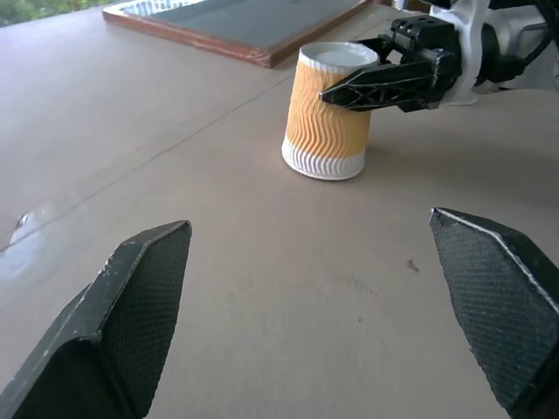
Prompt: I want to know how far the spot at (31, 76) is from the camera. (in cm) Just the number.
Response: 39.2

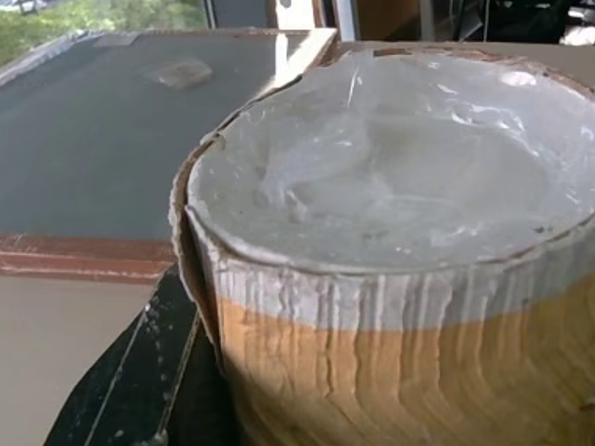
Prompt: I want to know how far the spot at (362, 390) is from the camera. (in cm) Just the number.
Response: 6.1

